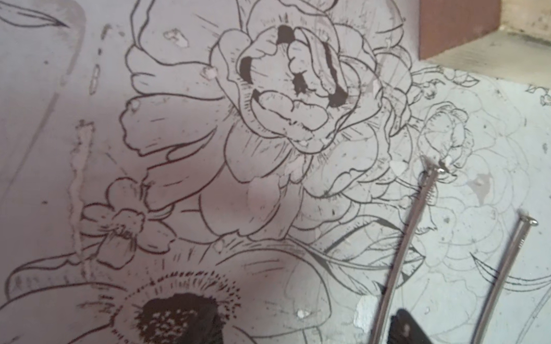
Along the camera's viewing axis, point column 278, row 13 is 12.1 centimetres out.
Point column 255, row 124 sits 12.0 centimetres from the camera.
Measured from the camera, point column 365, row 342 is 13.3 centimetres away.
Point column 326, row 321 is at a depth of 12.9 centimetres.
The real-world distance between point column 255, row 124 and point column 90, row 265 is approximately 6.1 centimetres.
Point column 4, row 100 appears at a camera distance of 10.1 centimetres.
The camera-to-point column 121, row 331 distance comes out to 11.1 centimetres.
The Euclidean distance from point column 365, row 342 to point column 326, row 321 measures 1.8 centimetres.
